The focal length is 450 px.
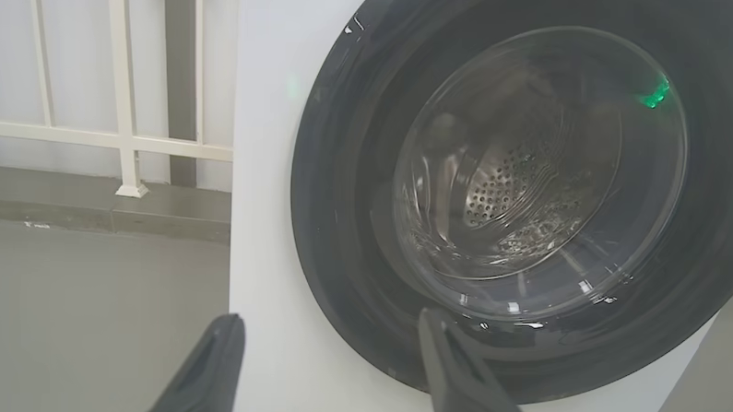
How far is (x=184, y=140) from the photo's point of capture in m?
1.257

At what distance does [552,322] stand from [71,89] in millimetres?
1282

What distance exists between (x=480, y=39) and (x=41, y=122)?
1270mm

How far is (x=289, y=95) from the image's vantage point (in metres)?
0.411

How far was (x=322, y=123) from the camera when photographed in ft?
1.306

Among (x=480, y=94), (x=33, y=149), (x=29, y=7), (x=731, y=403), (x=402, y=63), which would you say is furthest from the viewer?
(x=33, y=149)

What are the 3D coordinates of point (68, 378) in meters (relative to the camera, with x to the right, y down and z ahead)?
(-0.505, 0.289, 0.712)

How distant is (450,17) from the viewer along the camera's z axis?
38.7cm

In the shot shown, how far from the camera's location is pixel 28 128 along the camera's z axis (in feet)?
3.953

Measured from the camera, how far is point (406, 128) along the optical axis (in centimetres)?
43.5

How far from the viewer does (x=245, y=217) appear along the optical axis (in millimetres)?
442

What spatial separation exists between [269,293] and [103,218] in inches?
38.13

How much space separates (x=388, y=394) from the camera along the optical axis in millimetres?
539

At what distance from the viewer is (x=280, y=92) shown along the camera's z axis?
40.9 centimetres

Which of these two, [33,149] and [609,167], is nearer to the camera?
[609,167]

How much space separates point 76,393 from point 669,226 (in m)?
0.862

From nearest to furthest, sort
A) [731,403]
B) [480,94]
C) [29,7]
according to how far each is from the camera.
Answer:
[480,94], [731,403], [29,7]

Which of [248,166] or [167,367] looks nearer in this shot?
[248,166]

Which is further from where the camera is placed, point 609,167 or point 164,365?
point 164,365

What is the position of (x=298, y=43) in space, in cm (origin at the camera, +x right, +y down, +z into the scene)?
(-5.7, -13.4, 39.9)

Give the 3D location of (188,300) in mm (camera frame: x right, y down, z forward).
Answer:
(-398, 210, 989)

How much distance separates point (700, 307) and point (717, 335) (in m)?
0.977

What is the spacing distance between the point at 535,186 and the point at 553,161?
1.24 inches
